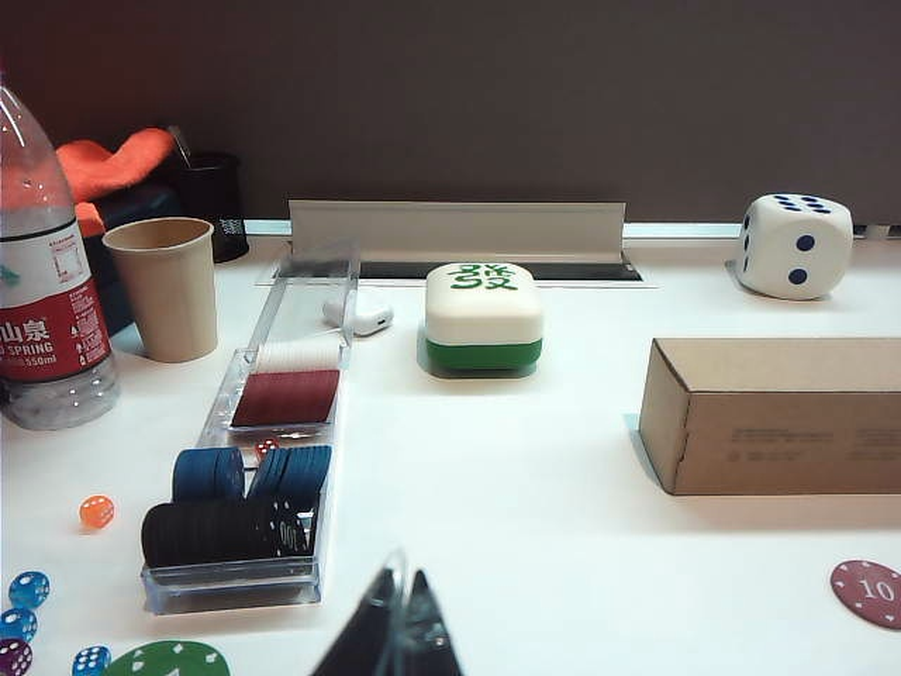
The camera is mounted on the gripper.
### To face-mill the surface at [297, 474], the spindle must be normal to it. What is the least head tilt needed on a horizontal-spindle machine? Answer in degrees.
72°

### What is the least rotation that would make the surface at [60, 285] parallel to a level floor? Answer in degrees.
90°

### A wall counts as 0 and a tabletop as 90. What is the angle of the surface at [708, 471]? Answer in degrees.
2°

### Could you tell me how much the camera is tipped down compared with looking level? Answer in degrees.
27°

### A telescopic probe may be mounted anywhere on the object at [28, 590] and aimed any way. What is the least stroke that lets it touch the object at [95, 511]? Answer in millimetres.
39 mm

